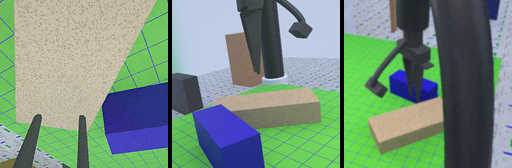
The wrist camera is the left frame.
the box at (71,55) depth value (inches) ... 5.7
the spot at (129,125)-the spot at (123,23) closer to camera ... spot at (123,23)
camera depth of the spot at (15,20) (inches) ... 4.8
depth to the spot at (153,71) (inches) ... 8.4
the spot at (153,71) → the box at (71,55) length (inches) ... 4.8
est. distance the spot at (129,125) to the spot at (123,23) (inches) ... 4.7
distant one of the spot at (12,54), the spot at (44,140) ... spot at (44,140)
